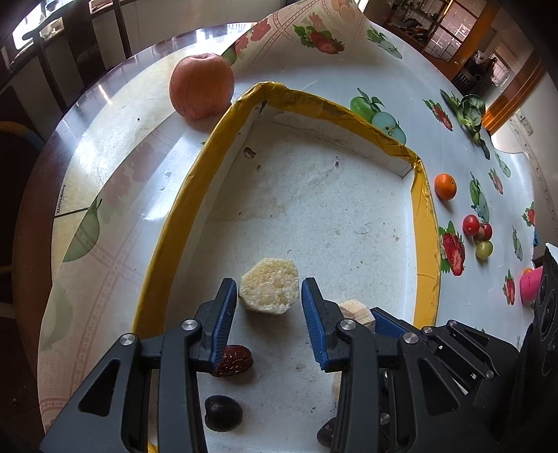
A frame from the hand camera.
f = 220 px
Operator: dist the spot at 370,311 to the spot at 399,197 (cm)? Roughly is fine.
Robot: It's about 14 cm.
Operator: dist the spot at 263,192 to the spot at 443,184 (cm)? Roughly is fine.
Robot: It's about 23 cm.
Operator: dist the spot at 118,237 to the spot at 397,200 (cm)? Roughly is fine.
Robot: It's about 26 cm.
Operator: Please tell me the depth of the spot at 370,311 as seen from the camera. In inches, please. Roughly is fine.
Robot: I'd say 5 in.
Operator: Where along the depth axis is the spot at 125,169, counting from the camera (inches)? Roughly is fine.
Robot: Roughly 6 in.
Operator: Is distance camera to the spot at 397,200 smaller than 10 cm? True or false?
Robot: false
